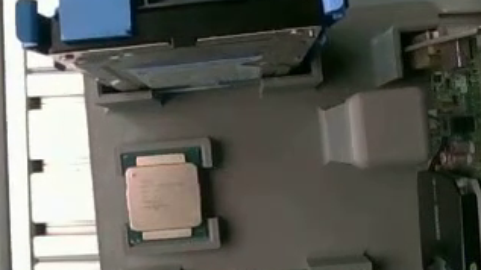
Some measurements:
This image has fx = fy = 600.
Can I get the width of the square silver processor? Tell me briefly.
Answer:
Looks like 43 mm.
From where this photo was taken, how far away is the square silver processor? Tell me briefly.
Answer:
Close to 350 mm.
